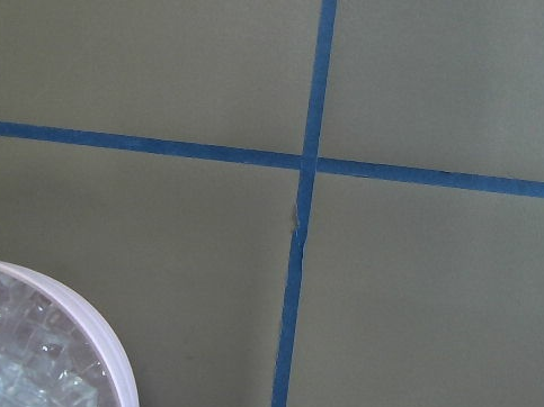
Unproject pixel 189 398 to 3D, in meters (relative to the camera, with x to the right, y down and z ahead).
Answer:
(-0.055, 0.131, 0.352)

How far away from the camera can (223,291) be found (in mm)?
352

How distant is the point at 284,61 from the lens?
351 mm

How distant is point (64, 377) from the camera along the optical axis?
0.984 ft

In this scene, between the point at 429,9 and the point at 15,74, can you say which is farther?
the point at 15,74

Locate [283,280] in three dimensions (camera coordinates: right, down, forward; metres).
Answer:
(0.008, 0.052, 0.349)

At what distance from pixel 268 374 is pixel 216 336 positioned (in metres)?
0.043

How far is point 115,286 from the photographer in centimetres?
35.8

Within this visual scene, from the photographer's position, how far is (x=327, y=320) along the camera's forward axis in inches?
13.62

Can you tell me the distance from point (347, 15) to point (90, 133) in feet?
0.635

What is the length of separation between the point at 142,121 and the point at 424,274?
0.216 metres

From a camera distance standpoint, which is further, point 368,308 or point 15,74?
point 15,74

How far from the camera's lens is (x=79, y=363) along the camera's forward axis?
302mm

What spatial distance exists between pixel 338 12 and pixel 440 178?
5.13 inches

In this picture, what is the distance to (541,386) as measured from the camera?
1.098ft

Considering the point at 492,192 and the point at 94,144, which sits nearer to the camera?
the point at 492,192

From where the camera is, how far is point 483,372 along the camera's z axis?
33.8 cm

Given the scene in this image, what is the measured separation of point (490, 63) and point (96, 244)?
29.1cm

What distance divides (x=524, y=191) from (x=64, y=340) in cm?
29.9

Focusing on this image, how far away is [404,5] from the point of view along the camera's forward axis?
0.345 m

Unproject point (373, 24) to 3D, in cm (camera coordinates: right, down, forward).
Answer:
(6.8, -12.0, 34.7)
